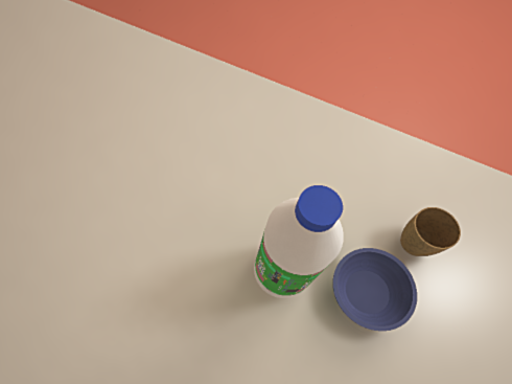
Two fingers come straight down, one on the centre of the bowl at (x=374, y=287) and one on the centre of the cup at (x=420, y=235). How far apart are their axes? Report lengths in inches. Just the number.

3.4

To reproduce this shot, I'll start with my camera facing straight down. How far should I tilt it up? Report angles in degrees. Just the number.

28

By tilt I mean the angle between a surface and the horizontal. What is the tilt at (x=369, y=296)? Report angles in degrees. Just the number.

0

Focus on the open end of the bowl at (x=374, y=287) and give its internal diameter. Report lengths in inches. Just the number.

3.0

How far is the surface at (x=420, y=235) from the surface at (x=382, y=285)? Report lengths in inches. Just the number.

3.0

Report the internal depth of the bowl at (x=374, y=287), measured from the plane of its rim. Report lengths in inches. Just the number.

0.8

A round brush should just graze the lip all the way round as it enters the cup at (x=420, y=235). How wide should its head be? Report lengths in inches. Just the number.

1.7

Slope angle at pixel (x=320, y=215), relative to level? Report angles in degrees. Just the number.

0

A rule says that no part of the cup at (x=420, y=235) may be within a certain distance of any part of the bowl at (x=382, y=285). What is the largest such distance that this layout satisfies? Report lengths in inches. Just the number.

0.8

